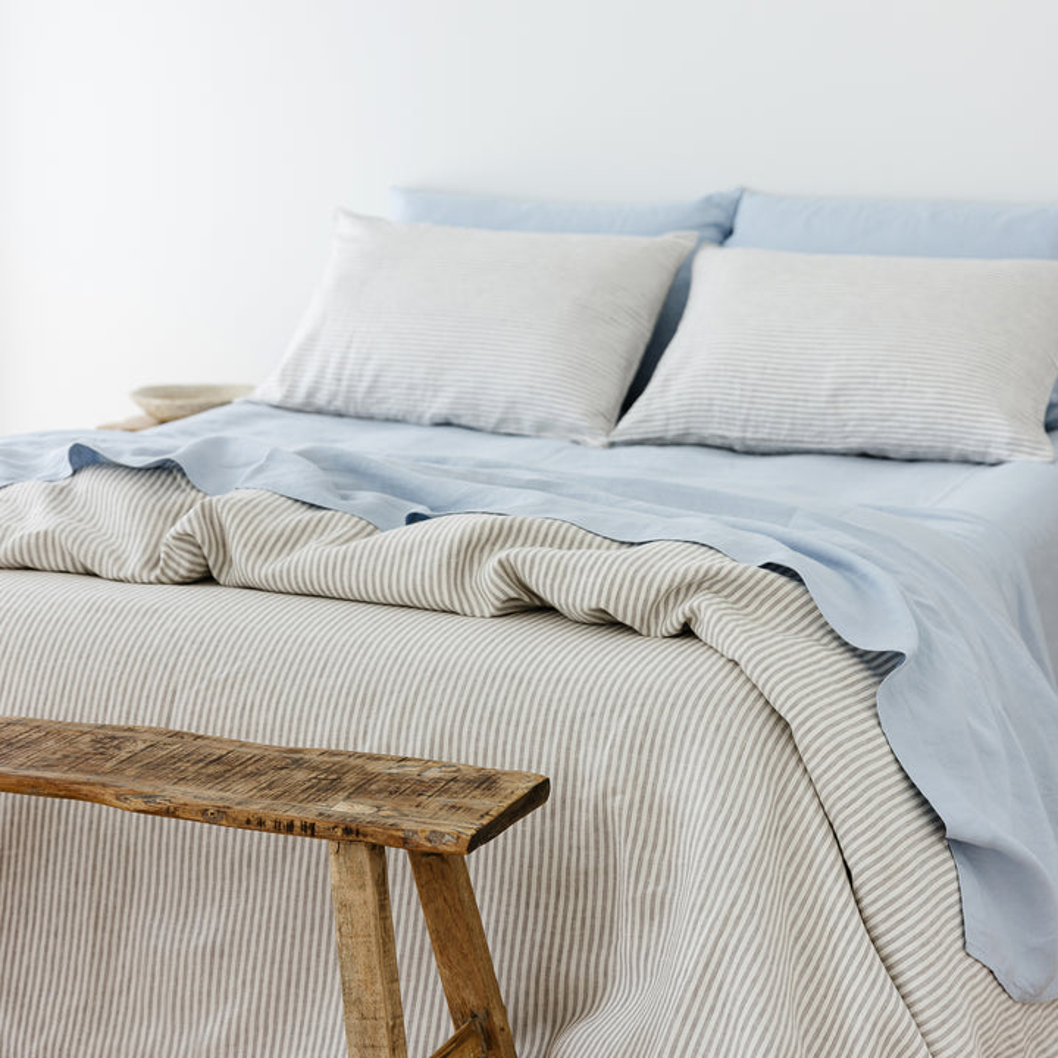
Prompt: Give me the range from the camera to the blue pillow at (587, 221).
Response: around 443.4 centimeters

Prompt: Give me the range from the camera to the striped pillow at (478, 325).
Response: around 405.8 centimeters

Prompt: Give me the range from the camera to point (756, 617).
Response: around 290.2 centimeters

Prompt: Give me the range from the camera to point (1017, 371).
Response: around 378.5 centimeters

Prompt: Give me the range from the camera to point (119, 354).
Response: around 516.3 centimeters

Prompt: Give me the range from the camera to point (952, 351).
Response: around 376.8 centimeters

